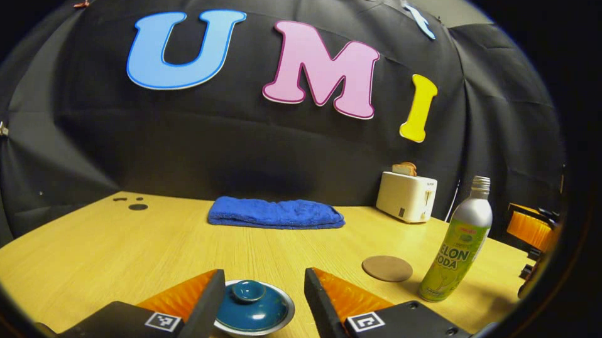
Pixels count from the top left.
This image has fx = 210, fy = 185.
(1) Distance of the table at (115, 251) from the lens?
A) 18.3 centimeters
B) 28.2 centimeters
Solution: A) 18.3 centimeters
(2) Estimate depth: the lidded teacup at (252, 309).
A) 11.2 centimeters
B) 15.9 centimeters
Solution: A) 11.2 centimeters
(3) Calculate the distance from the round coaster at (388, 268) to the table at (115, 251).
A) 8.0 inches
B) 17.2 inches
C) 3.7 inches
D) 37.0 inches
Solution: B) 17.2 inches
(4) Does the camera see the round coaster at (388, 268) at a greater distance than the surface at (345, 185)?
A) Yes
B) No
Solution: B) No
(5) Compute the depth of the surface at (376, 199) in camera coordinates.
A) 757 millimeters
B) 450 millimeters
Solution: A) 757 millimeters
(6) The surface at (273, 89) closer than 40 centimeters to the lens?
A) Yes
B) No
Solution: B) No
